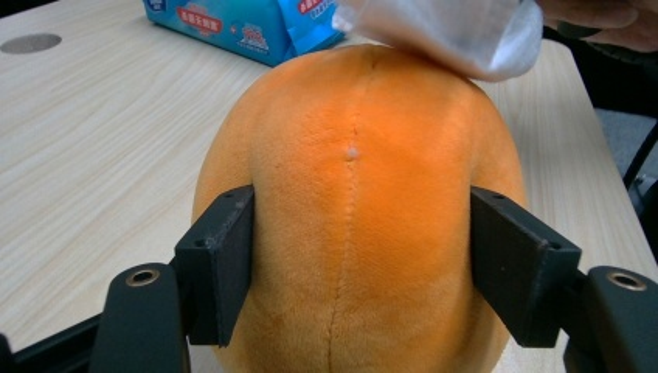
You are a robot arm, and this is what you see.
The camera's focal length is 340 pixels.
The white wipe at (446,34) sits 0.095 m from the camera.
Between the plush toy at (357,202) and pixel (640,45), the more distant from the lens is pixel (640,45).
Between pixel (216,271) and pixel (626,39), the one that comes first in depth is pixel (216,271).
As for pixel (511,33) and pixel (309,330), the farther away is pixel (511,33).
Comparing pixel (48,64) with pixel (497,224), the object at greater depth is pixel (48,64).
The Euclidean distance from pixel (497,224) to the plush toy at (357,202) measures 0.032 m.
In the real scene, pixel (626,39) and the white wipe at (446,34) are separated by 0.158 m, point to point.
